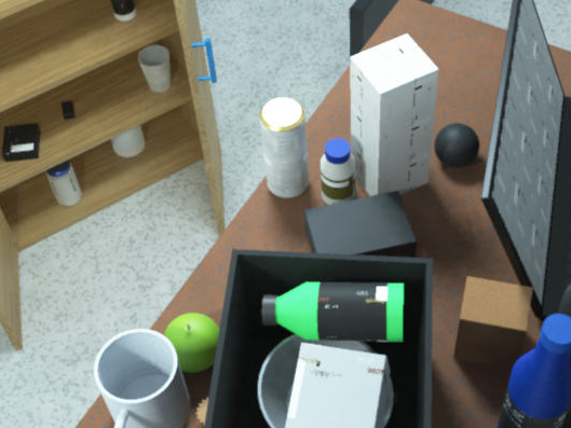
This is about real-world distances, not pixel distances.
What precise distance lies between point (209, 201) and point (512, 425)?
4.701 feet

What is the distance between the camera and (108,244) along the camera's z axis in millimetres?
2247

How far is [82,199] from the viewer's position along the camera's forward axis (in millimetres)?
2312

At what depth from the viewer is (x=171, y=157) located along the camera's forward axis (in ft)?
7.79

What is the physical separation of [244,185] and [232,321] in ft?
4.51

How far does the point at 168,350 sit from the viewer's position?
40.12 inches

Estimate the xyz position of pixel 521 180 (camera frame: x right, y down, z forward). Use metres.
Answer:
(0.258, -0.037, 1.065)

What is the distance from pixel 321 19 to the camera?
104.81 inches

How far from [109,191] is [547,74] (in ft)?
4.39

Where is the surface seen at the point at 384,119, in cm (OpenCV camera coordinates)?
(11.1, -10.6, 109.5)

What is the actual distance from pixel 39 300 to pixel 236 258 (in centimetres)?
129.7

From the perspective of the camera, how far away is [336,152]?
1157 mm

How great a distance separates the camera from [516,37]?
1097mm

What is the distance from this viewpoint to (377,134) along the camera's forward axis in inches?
43.95

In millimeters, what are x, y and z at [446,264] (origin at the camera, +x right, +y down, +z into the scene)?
(191, 60, 1159)

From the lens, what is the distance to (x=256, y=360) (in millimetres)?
1093
